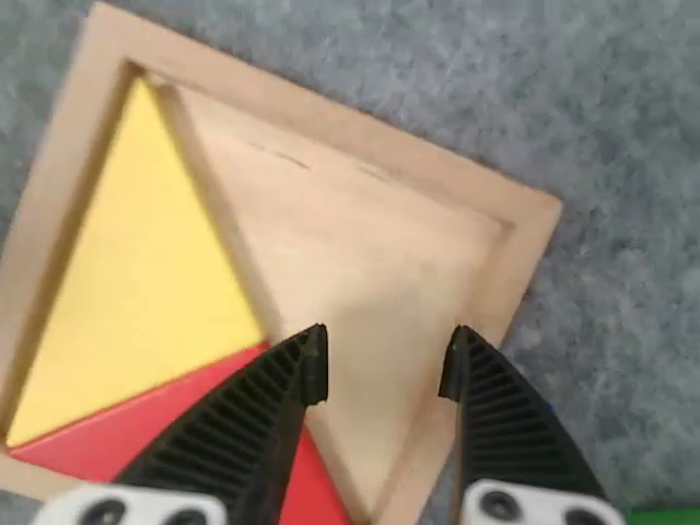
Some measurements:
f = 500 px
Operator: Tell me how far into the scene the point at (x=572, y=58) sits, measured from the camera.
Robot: Roughly 13.8 cm.
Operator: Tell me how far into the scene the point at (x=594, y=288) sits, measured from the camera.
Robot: Roughly 14.9 cm.
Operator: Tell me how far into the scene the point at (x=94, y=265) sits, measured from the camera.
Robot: Roughly 13.8 cm.
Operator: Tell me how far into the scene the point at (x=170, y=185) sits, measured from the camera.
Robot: Roughly 13.6 cm.
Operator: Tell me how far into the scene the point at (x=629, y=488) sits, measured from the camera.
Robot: Roughly 16.2 cm.
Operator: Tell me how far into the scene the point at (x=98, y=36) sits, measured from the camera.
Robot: Roughly 12.7 cm.
